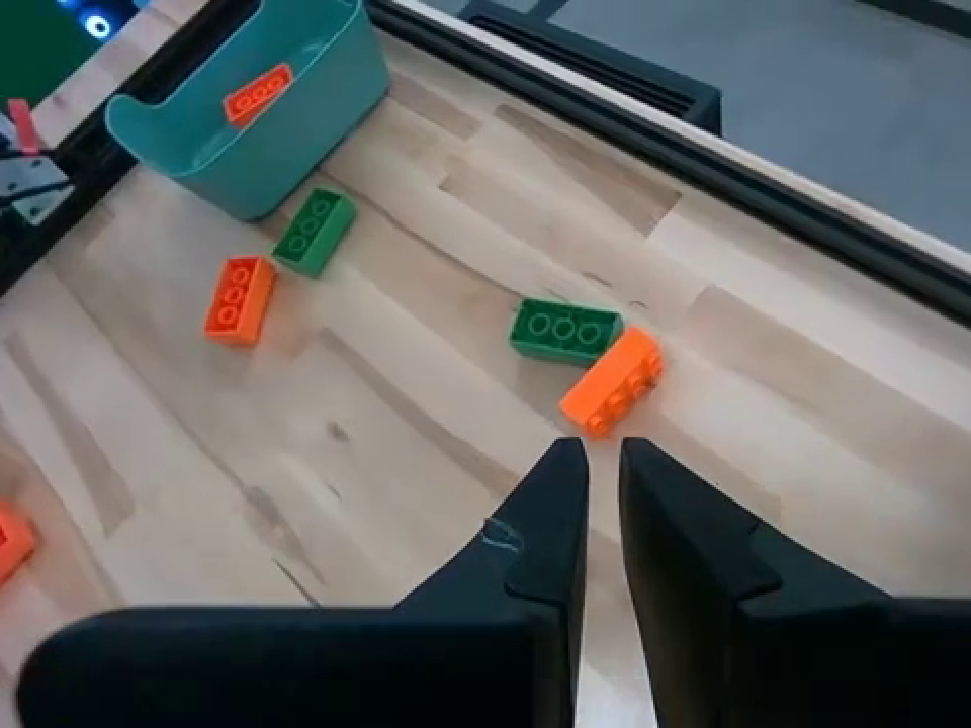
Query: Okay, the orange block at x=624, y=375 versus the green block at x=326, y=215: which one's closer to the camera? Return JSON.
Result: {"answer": "orange block"}
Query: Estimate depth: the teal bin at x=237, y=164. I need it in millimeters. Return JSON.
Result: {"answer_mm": 472}
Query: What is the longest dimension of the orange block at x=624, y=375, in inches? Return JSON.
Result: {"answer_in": 2.5}
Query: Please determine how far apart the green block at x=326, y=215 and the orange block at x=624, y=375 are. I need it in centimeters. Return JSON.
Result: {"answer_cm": 26.5}
